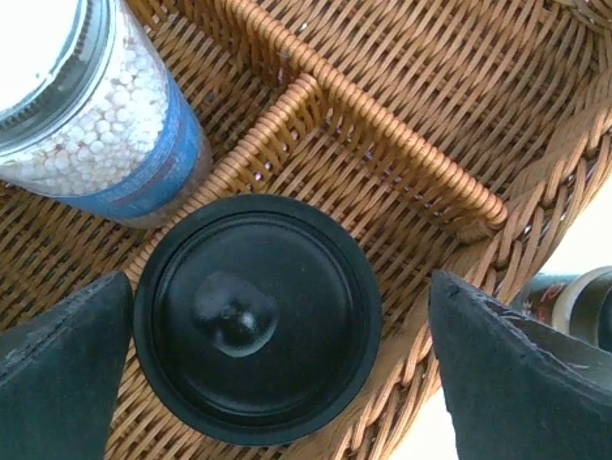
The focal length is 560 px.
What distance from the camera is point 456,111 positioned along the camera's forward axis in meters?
0.258

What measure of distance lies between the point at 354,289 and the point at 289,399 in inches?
1.21

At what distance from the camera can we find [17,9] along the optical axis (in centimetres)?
10.7

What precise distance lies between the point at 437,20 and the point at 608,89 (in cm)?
8.0

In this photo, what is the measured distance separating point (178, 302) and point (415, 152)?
0.105 m

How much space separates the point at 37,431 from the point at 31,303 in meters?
0.181

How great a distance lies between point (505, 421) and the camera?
0.099 meters

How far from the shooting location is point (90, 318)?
0.114 meters

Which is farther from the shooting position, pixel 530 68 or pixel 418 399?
pixel 530 68

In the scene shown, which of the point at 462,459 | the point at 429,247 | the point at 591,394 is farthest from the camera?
the point at 429,247

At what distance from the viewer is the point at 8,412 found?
80 millimetres

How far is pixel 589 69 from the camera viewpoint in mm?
253

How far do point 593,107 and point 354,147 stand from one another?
95mm

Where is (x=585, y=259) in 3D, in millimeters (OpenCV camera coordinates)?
(126, 13, 257)

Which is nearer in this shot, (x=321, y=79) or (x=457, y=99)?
(x=321, y=79)

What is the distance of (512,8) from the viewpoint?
256 mm

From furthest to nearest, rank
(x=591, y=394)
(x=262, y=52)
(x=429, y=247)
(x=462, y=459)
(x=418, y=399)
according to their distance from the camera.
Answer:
(x=429, y=247), (x=262, y=52), (x=418, y=399), (x=462, y=459), (x=591, y=394)

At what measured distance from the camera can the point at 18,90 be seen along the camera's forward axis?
0.348ft

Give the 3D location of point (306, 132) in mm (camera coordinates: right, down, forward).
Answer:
(0, -42, 242)

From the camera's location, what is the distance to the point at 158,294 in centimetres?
13.8

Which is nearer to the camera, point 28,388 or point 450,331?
point 28,388

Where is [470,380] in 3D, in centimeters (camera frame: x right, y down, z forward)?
(3.4, 3.1, 11.7)

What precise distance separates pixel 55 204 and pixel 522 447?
22.8cm
